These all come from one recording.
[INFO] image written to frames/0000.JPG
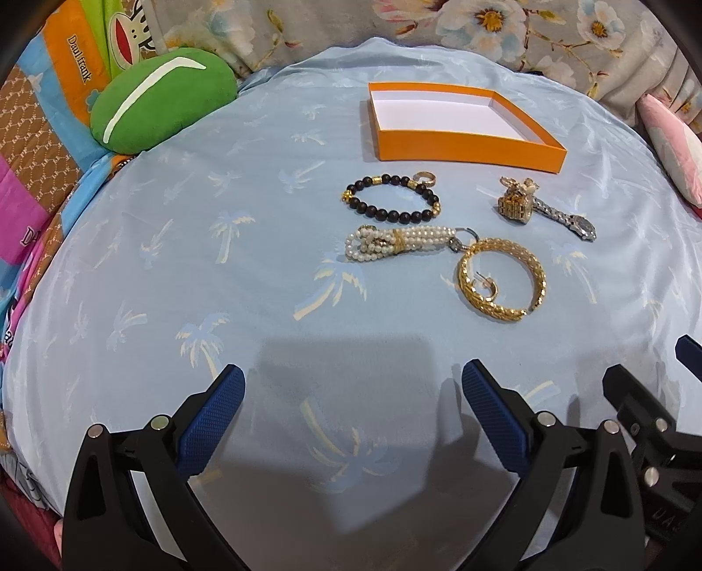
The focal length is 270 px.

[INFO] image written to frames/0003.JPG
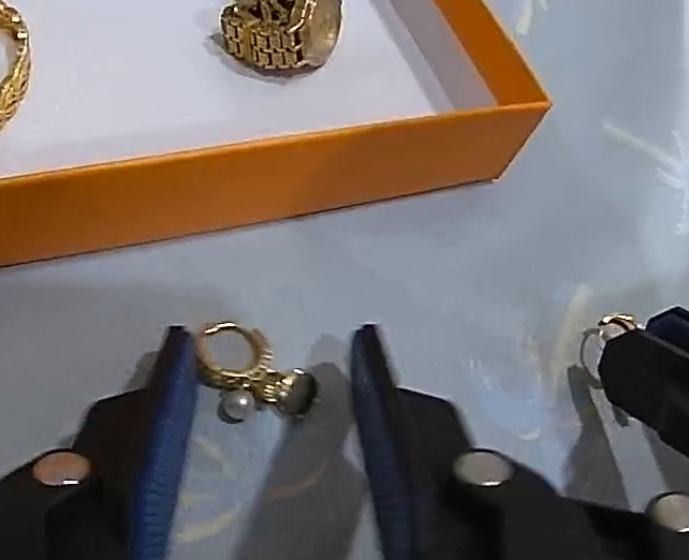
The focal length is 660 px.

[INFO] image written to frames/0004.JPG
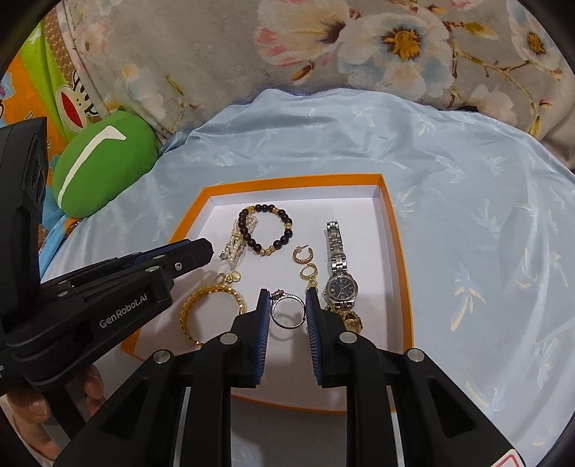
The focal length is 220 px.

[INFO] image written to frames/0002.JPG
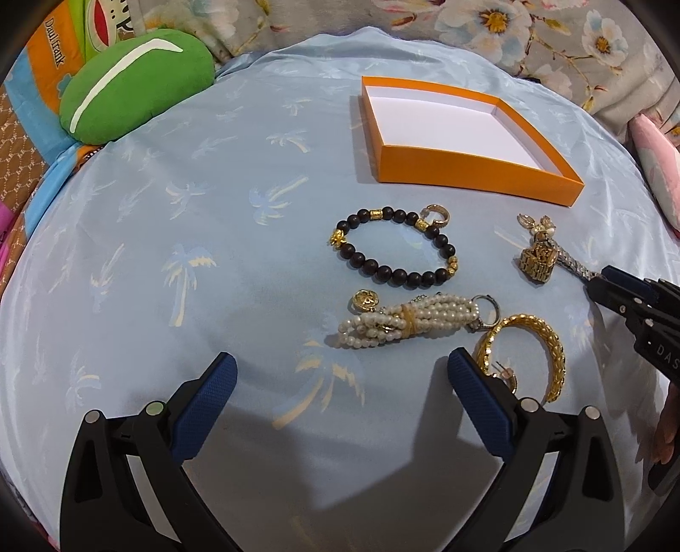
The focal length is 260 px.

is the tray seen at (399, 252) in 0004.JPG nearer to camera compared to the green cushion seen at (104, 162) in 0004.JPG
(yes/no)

yes

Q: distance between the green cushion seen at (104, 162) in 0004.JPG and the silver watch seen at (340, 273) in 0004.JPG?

58.7 centimetres

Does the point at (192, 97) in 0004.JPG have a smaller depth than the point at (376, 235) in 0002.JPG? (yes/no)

no

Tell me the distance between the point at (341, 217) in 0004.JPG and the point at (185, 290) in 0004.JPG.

16.9 centimetres

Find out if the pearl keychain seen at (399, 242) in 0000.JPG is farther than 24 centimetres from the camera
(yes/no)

no

